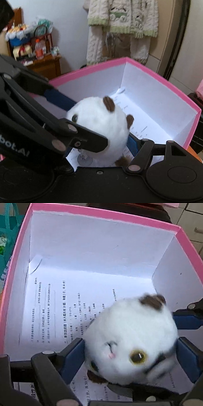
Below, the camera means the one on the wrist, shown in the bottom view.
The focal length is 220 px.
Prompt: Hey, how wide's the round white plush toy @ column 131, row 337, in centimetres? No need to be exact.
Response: 7cm or so.

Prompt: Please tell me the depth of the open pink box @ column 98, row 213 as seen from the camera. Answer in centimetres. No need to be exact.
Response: Estimated at 25cm.

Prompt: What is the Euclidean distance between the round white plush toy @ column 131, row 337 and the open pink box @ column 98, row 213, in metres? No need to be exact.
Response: It's about 0.18m.

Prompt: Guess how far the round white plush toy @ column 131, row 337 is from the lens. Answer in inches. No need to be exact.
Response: It's roughly 5in from the lens.

